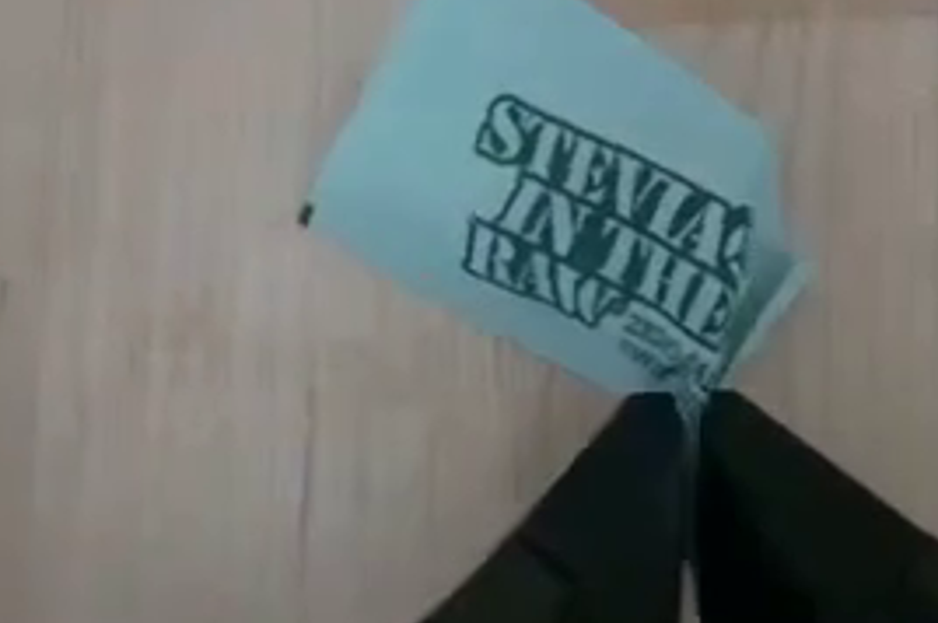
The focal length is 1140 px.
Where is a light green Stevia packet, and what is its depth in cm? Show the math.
Pixel: (540, 194)
Edges: (374, 73), (790, 297)
Span in pixels = √((790 − 374)² + (297 − 73)²) = 472 px
True span ≈ 4.5 cm
Distance from the camera = focal length × true span / span in pixels = 1140 × 4.5 / 472 = 10.9 cm
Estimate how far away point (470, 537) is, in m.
0.10
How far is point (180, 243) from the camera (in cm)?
10.8
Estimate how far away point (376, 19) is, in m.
0.11
